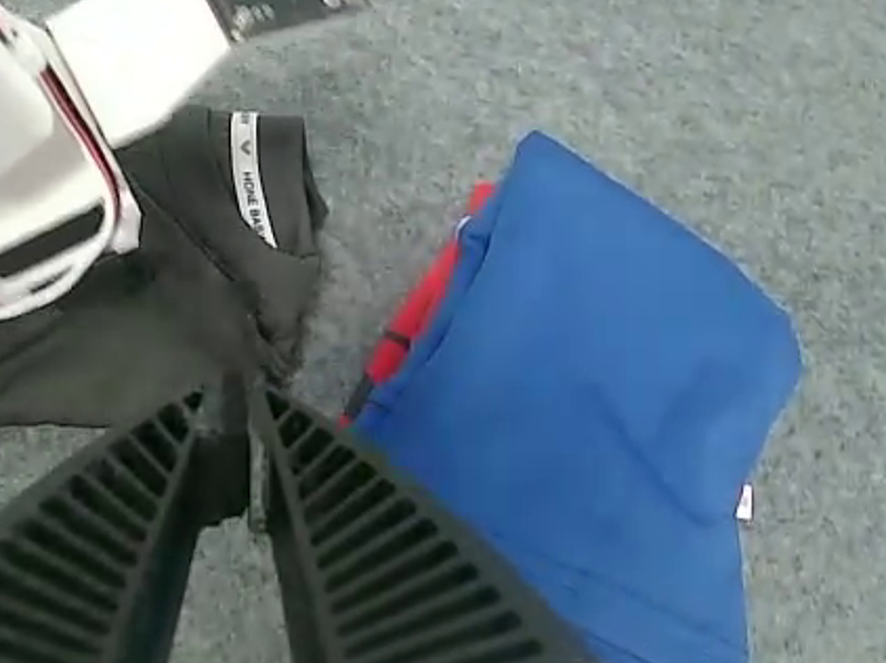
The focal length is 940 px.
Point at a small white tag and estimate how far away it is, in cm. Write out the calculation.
Location: (250, 194)
Edge pixels: (240, 111), (258, 236)
Apparent span = sqrt((258 - 240)^2 + (236 - 111)^2) = 126 px
Real span: about 5.4 cm
Depth = focal length * real span / apparent span = 940 * 5.4 / 126 = 40.3 cm
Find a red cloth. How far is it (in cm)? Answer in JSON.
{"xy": [408, 322], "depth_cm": 37.1}
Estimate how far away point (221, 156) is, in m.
0.382
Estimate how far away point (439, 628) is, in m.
0.085
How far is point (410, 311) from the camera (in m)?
0.374
